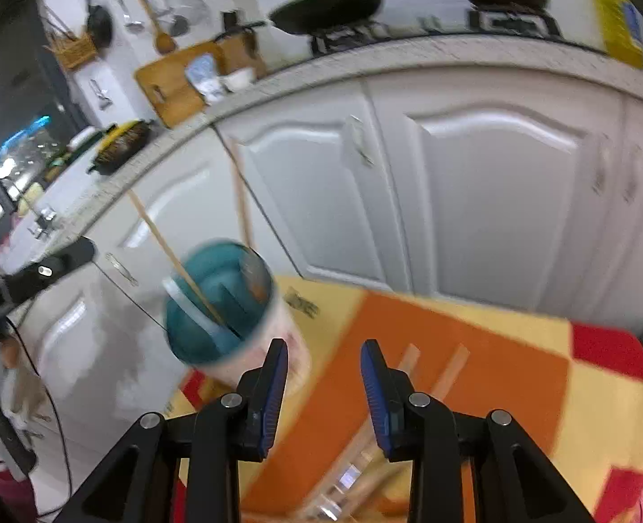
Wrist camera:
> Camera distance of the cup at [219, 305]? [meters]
0.282
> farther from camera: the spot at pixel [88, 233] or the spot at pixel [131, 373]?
spot at pixel [131, 373]
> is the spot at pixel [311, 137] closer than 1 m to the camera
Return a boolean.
True
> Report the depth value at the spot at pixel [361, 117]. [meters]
0.459
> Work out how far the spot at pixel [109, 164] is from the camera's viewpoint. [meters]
0.692
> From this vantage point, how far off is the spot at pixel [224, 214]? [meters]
0.757
